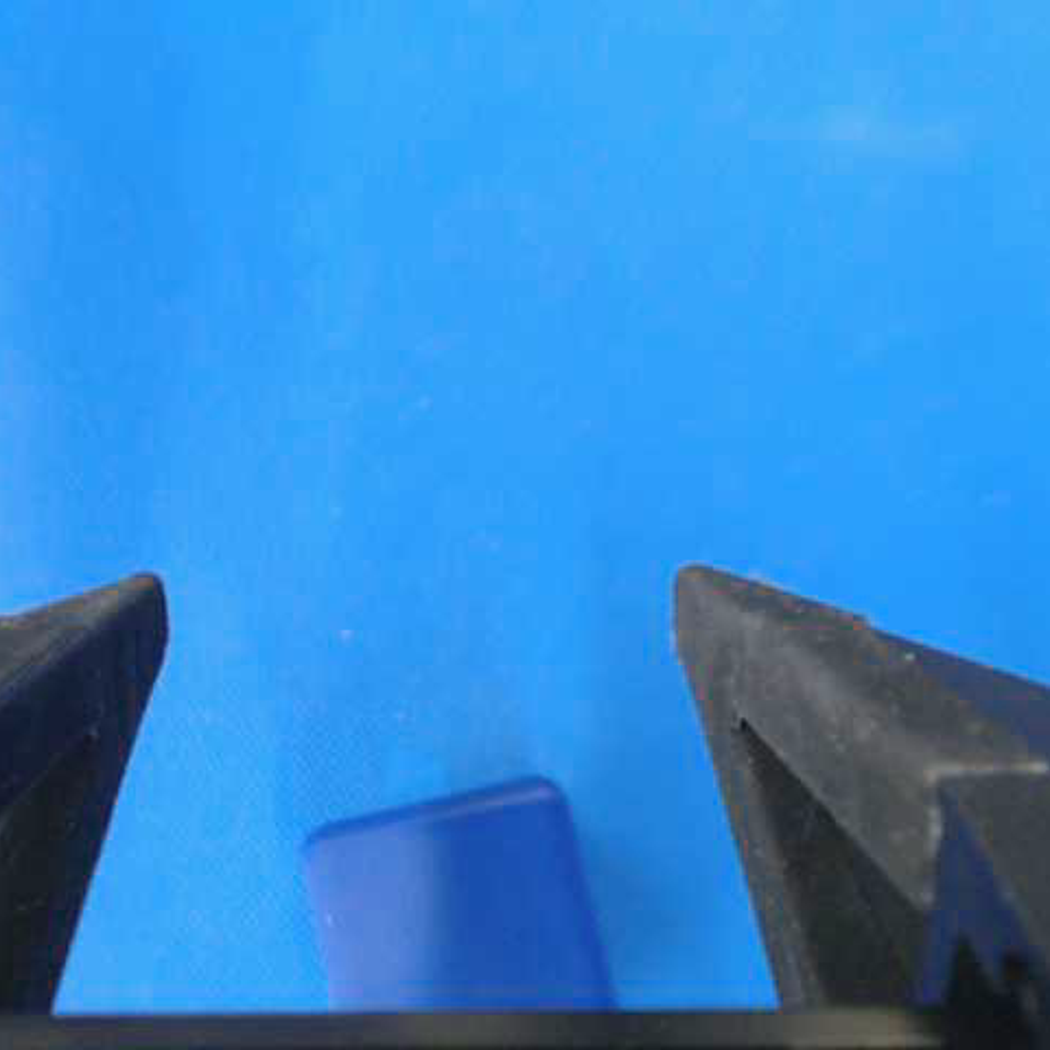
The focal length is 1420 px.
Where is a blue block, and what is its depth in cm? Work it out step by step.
Pixel: (449, 902)
Opposite edges: (319, 943), (585, 889)
Span in pixels = sqrt((585 - 319)**2 + (943 - 889)**2) = 271 px
True span ~ 4.5 cm
Distance = focal length * true span / span in pixels = 1420 * 4.5 / 271 = 23.6 cm
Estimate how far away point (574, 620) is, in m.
0.255
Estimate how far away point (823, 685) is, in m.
0.112
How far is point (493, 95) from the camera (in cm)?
28.1
